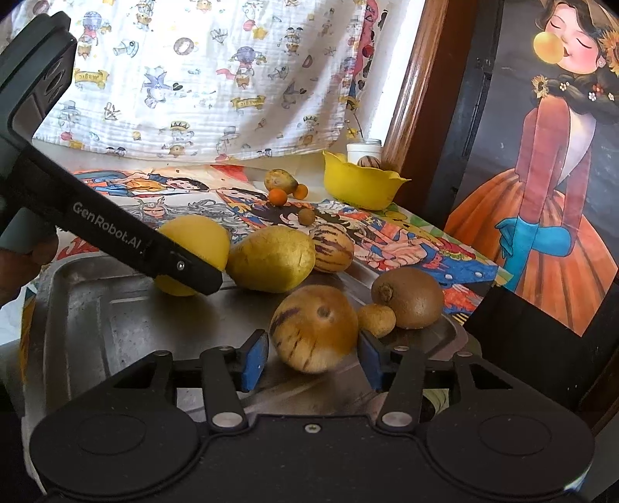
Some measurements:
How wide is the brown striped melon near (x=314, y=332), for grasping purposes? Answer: 4.4 cm
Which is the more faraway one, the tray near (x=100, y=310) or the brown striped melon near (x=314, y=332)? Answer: The tray
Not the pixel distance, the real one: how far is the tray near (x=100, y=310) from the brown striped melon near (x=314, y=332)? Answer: 14.2 cm
